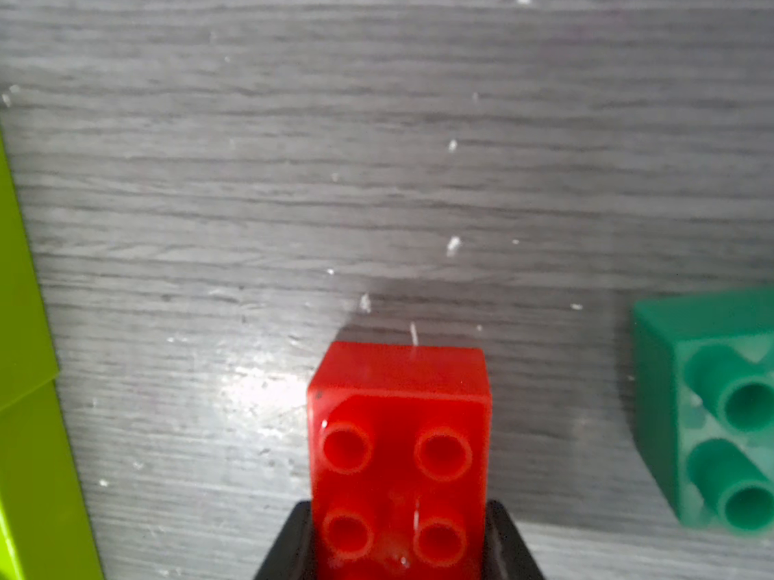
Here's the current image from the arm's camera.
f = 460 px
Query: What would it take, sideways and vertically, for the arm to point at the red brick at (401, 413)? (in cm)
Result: Left: 0.1 centimetres, up: 3.2 centimetres
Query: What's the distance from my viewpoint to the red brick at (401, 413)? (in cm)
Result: About 7.7 centimetres
